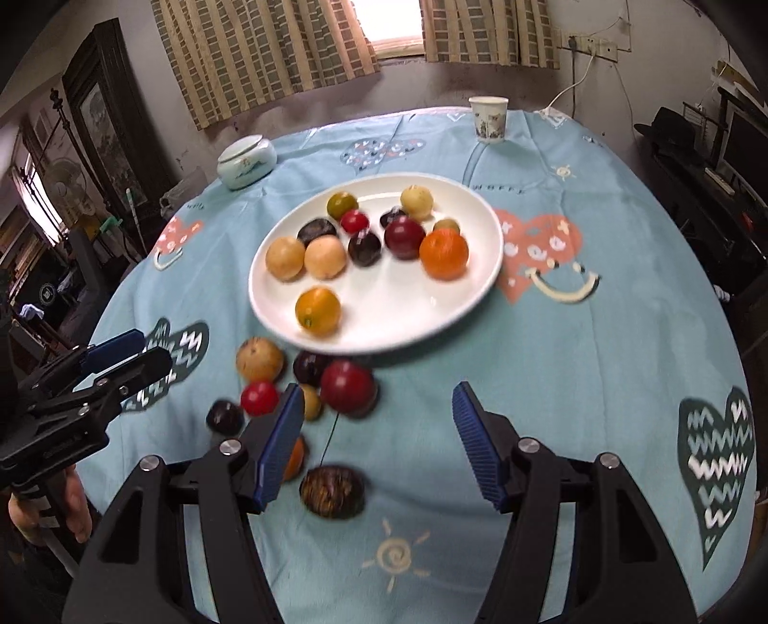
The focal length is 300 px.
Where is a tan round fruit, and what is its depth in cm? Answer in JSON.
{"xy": [284, 258], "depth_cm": 28.6}
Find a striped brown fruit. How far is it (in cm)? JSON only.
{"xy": [332, 492], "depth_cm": 16.0}
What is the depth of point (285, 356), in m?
0.256
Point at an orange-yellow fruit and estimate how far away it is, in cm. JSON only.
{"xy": [318, 311], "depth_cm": 23.6}
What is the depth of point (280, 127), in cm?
108.9
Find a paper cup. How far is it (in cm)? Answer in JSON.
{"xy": [488, 119], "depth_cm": 40.9}
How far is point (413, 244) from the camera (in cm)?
27.1
